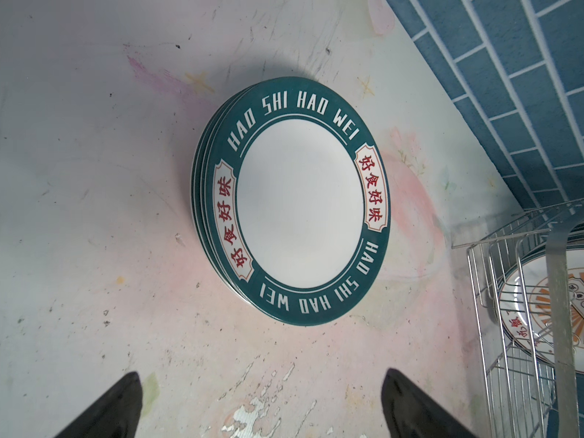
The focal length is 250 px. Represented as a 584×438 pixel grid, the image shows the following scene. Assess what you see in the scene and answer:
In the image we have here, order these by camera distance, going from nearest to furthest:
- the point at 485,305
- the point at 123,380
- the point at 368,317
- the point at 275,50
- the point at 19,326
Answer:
the point at 19,326, the point at 123,380, the point at 275,50, the point at 368,317, the point at 485,305

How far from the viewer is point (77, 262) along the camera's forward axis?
13.5 cm

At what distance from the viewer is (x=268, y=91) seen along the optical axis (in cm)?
19.0

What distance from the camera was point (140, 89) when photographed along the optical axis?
0.166 m

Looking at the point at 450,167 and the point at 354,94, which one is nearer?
the point at 354,94

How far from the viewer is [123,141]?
15.7 centimetres

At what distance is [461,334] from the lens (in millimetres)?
401

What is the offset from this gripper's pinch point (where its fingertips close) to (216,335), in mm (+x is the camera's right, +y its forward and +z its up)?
(-47, 93, -28)

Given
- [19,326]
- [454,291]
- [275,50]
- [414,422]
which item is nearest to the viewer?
[414,422]

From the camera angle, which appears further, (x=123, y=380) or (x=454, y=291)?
(x=454, y=291)

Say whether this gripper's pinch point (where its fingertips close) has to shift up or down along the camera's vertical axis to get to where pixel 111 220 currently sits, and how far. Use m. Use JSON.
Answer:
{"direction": "up", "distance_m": 0.058}

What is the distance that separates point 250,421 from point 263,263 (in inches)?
4.96

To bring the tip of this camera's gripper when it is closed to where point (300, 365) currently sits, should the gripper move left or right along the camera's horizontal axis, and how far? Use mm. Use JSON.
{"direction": "right", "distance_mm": 20}

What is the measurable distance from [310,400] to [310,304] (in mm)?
102

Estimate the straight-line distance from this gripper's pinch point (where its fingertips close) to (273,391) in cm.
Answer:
14.5

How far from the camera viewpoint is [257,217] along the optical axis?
20.2cm

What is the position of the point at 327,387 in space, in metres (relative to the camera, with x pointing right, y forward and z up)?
(0.034, 0.242, -0.159)

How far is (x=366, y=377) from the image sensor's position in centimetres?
27.5

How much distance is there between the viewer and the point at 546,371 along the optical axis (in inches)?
23.93

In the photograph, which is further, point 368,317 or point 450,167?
point 450,167

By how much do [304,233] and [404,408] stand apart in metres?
0.156

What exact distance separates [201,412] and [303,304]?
10.9 cm

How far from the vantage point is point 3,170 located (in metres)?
0.120

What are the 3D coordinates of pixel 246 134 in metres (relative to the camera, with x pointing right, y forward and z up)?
(-0.035, 0.181, 0.056)

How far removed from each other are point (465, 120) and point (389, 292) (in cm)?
34.6

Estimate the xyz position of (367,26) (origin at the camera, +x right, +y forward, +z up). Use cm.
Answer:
(8.2, 31.5, 20.5)
